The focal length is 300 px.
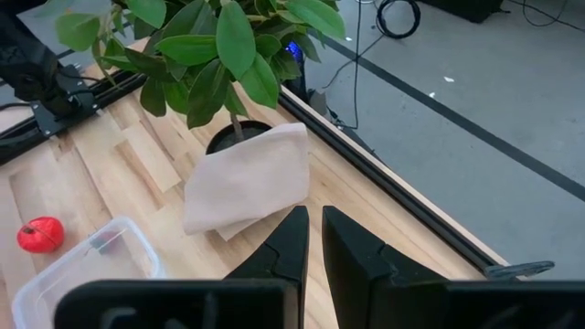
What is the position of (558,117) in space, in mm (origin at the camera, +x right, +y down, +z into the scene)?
(1482, -275, 1621)

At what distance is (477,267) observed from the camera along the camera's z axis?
0.43 meters

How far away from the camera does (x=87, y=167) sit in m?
0.59

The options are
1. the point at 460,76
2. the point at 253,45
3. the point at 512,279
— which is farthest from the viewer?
the point at 460,76

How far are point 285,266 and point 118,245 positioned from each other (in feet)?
1.73

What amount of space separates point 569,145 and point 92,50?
6.748 feet

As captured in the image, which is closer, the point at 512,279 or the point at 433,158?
the point at 512,279

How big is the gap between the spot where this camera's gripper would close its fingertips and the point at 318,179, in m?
0.42

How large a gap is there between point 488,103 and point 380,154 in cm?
74.7

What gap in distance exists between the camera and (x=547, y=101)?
5.525ft

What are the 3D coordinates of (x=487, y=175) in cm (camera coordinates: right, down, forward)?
(98.9, 3.9, 147.6)

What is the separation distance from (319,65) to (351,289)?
2.07 m

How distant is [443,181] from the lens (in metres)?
1.48

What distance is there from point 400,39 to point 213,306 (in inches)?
93.81

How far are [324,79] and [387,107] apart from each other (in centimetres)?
45.2

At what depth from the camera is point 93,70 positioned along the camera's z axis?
74.5 centimetres

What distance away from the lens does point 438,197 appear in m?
1.44

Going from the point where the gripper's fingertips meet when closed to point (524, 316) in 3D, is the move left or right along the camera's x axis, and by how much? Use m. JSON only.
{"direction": "right", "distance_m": 0.019}

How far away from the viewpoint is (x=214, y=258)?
1.543 ft

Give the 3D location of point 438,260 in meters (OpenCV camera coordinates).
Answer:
(0.220, 0.138, 0.439)

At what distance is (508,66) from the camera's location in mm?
1859

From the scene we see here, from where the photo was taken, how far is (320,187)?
519 mm

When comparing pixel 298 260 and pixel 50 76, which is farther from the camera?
pixel 50 76

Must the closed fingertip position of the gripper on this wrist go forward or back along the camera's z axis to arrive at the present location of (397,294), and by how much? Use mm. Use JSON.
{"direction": "back", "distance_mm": 56}

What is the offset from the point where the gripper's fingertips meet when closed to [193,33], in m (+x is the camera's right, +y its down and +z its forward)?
(-0.072, -0.104, 0.078)

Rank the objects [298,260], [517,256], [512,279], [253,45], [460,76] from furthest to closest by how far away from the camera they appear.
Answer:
1. [460,76]
2. [517,256]
3. [512,279]
4. [253,45]
5. [298,260]

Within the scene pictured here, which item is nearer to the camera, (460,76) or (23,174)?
(23,174)
